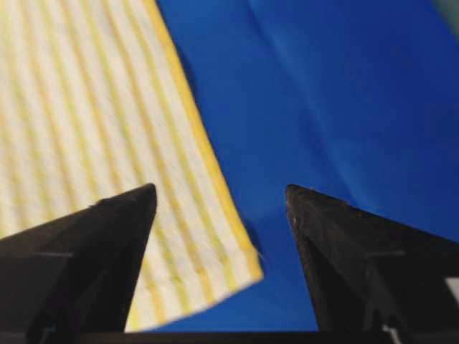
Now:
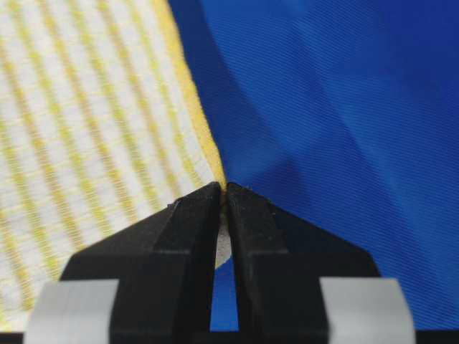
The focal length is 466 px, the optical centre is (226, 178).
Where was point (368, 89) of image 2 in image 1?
[369, 158]
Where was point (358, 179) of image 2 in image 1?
hidden
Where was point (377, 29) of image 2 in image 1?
[376, 111]
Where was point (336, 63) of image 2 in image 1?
[343, 136]
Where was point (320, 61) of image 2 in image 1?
[330, 135]
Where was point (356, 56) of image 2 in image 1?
[359, 132]
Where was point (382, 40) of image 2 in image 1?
[380, 120]
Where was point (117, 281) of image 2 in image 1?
on the gripper
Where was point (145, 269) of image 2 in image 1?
on the gripper
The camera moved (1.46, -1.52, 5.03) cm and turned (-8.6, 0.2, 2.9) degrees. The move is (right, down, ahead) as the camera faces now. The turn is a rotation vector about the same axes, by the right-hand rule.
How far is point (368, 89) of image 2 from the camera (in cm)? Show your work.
Match in image 1: (369, 158)
Lens distortion: small
Without the rotation = (369, 158) rotated by (8.6, -0.2, -2.9) degrees = (367, 80)
Disparity in y = 80 - 89 = -9 px, too small to triangulate
Depth ≈ 23.1 cm
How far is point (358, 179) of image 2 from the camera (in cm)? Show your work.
Match in image 1: hidden, so can't triangulate
Depth ≈ 22.0 cm
